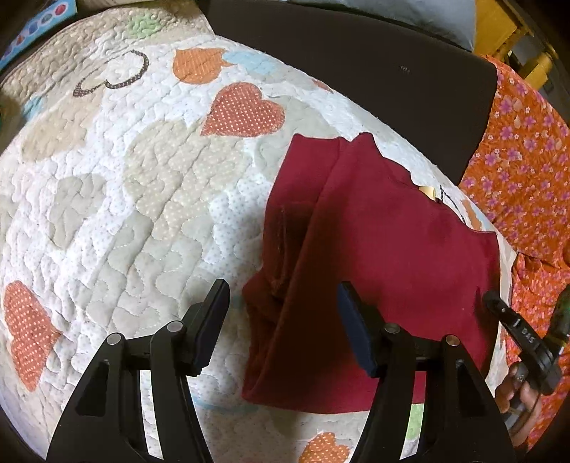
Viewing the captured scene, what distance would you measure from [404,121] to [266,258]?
1.192 ft

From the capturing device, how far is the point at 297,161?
0.597 ft

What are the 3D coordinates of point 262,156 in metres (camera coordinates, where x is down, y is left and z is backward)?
(-0.073, 0.019, -0.200)

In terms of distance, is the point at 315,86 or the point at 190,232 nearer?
the point at 190,232

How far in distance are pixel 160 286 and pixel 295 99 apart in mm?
256

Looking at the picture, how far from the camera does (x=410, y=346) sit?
0.205 ft

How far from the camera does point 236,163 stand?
0.190m

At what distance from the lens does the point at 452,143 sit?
1.008 feet

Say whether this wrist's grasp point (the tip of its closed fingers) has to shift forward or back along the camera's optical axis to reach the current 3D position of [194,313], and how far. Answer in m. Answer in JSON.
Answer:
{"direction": "back", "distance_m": 0.044}

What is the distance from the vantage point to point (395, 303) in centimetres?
15.8

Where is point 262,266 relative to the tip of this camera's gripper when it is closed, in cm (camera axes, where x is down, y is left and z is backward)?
(-0.9, 1.5, -4.1)

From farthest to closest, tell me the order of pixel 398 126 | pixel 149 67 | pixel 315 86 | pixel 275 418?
pixel 398 126 → pixel 315 86 → pixel 149 67 → pixel 275 418

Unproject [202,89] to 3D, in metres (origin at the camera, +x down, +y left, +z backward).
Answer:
(-0.165, 0.091, -0.200)

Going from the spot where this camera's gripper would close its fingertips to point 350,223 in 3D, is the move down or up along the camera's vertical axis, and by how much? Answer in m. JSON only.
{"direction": "up", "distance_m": 0.042}

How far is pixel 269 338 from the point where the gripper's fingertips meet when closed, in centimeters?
4.1

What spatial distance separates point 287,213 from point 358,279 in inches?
2.81

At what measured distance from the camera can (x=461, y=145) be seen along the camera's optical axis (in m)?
0.300

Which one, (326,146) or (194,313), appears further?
(326,146)

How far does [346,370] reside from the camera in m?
0.123

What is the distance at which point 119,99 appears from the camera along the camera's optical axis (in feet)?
0.521

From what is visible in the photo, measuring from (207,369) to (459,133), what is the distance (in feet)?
1.672

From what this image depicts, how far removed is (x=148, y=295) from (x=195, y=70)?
261mm

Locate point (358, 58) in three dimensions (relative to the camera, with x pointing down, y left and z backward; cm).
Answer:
(-29.4, -12.8, -26.5)

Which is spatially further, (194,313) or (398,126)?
(398,126)

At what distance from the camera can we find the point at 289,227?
15.8cm

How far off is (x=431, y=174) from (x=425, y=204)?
15.8 cm

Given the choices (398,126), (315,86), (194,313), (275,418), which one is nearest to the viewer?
(194,313)
